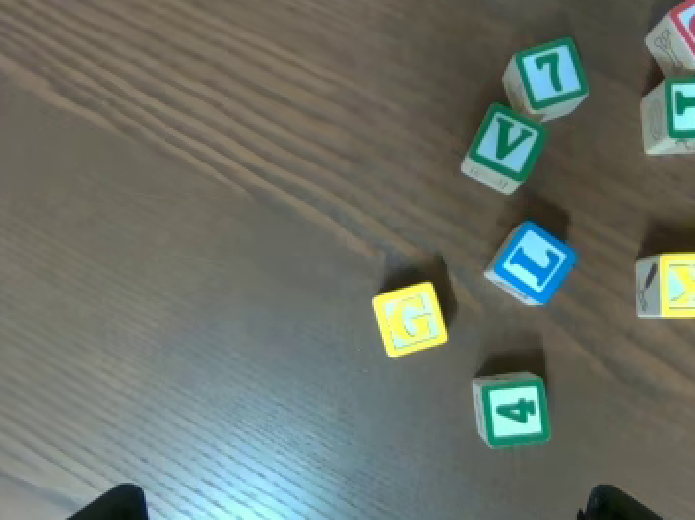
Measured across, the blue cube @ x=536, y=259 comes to 3 cm.
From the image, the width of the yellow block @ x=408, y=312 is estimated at 3 cm.
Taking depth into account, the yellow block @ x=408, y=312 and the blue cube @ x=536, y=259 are 7 cm apart.
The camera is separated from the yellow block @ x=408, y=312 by 31 cm.
